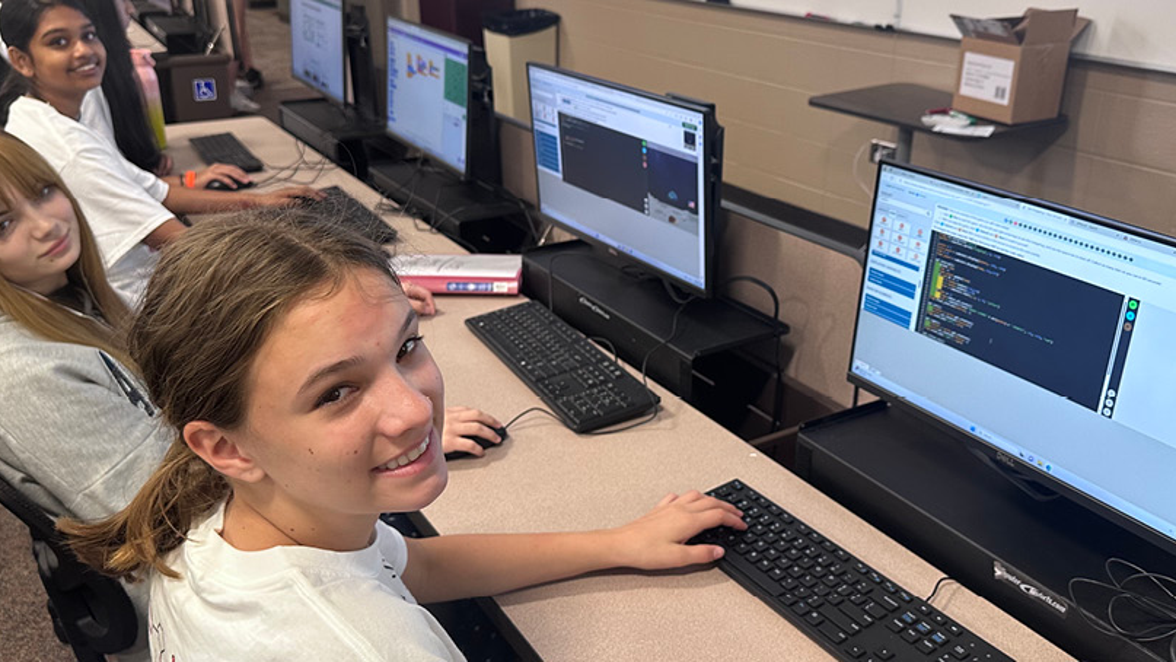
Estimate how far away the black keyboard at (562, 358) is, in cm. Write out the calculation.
Endpoints: (491, 311), (627, 422)
Real size ≈ 29.8 cm
Apparent size = √((627 - 491)² + (422 - 311)²) = 176 px
Focal length ≈ 980 px
Depth = focal length · real size / apparent size = 980 · 29.8 / 176 = 165.9 cm
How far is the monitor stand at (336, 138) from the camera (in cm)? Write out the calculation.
Endpoints: (278, 104), (368, 153)
Real size ≈ 33.5 cm
Apparent size = √((368 - 278)² + (153 - 104)²) = 102 px
Depth = focal length · real size / apparent size = 980 · 33.5 / 102 = 321.9 cm
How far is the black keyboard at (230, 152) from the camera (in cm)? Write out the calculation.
Endpoints: (190, 147), (264, 163)
Real size ≈ 23.6 cm
Apparent size = √((264 - 190)² + (163 - 147)²) = 76 px
Depth = focal length · real size / apparent size = 980 · 23.6 / 76 = 304.3 cm
